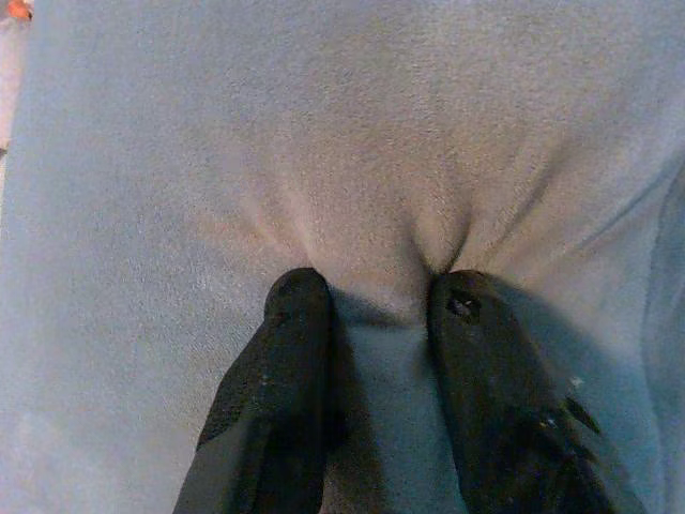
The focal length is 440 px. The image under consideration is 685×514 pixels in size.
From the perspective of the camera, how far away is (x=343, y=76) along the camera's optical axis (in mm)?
79

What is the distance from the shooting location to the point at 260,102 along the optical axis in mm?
85

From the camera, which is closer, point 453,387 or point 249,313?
point 453,387

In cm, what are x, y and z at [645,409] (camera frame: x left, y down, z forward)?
(-6.4, 3.2, 9.2)

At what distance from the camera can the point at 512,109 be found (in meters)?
0.074

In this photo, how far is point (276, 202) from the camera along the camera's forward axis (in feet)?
0.300

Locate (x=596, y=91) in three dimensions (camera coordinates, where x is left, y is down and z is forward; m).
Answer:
(-0.041, -0.027, 0.071)

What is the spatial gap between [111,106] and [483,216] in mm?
89

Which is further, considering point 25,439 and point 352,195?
point 25,439

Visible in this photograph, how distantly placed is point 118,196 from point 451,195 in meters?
0.080

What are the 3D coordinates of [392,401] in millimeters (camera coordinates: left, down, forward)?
(-9, 29, 88)

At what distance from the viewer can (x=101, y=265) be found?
4.43 inches

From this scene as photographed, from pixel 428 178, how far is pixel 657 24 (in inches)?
1.67

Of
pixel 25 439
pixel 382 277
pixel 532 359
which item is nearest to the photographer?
pixel 532 359

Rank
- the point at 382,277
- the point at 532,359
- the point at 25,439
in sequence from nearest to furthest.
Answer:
the point at 532,359 → the point at 382,277 → the point at 25,439

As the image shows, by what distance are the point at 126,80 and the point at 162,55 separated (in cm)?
1.3

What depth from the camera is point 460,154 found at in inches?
3.13

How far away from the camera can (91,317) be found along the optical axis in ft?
0.378

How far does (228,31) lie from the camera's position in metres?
0.085

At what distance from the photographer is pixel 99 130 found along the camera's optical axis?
0.106 metres

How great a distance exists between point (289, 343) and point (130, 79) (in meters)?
0.073

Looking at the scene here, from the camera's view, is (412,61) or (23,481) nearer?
(412,61)
